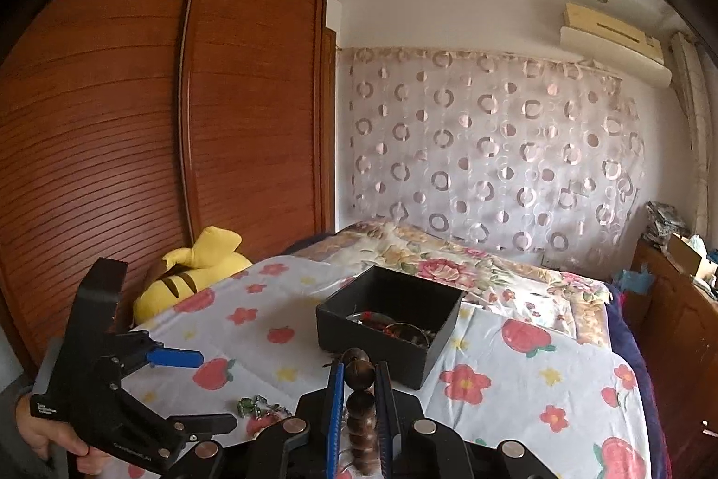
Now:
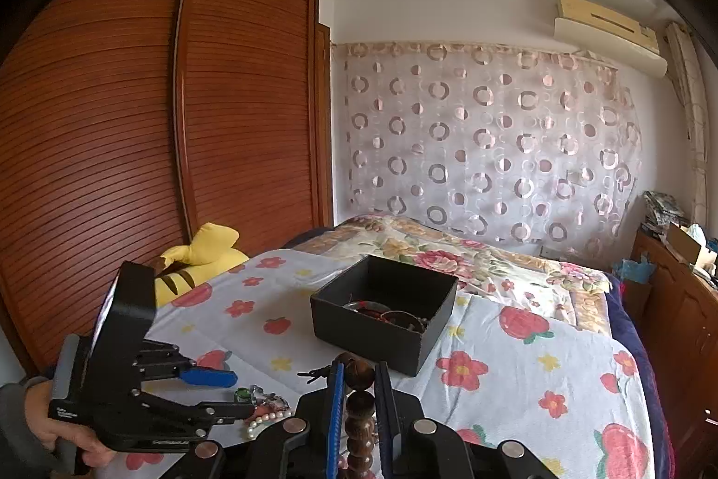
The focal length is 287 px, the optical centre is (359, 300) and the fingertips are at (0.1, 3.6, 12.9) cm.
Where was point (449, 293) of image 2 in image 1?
[454, 307]
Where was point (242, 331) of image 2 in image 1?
[246, 339]
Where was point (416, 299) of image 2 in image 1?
[421, 311]
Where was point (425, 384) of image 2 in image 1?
[429, 398]
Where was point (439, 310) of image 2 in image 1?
[445, 324]
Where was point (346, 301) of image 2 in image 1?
[350, 312]
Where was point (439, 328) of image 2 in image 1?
[443, 341]
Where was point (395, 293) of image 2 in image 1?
[400, 304]
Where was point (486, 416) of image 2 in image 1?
[489, 429]
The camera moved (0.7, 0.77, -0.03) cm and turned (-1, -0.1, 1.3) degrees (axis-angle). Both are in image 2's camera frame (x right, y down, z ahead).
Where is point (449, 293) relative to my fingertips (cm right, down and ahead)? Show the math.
Match in image 1: (454, 307)
Lens distortion: small
Without the rotation = (454, 307) rotated by (1, 0.1, -1.3) degrees = (455, 300)
Parallax in y = 300 - 293 = 7 px, too small to triangulate
Depth ≈ 30.0 cm
Right of the camera ≈ 9.8 cm
Down from the camera ≈ -0.7 cm
Offset = (right, down, depth) - fingertips = (9.8, -0.7, 30.0) - (0.1, 3.6, 12.9) = (9.7, -4.3, 17.1) cm
Would the fingertips close on that exact spot? no
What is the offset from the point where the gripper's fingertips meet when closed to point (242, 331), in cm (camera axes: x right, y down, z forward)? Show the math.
Match in image 1: (246, 339)
Lens distortion: small
Without the rotation = (246, 339) rotated by (1, 0.1, -1.3) degrees = (248, 336)
Parallax in x = 248 - 242 = 6 px, too small to triangulate
Depth ≈ 34.1 cm
Right of the camera ≈ -14.8 cm
Down from the camera ≈ 4.0 cm
Offset = (right, down, depth) - fingertips = (-14.8, 4.0, 34.1) - (0.1, 3.6, 12.9) = (-14.9, 0.4, 21.2) cm
Would the fingertips close on that exact spot? no
